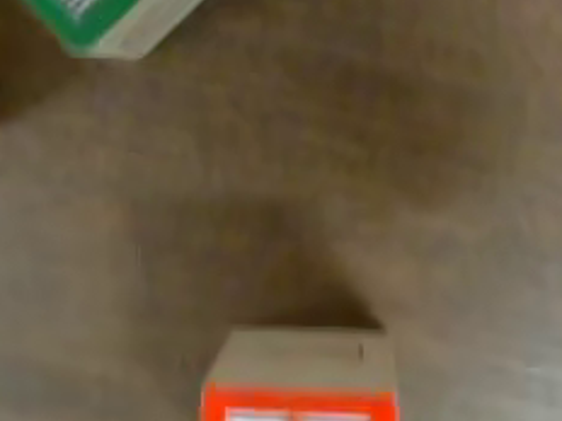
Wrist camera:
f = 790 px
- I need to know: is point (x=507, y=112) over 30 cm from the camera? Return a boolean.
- false
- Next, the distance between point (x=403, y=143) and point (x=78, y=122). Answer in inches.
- 2.3 in
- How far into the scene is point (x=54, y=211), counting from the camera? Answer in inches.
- 5.8 in
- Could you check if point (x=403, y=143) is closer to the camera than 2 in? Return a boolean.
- false
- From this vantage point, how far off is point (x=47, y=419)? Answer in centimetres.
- 15.5 cm
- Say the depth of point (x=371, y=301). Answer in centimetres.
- 14.5 cm
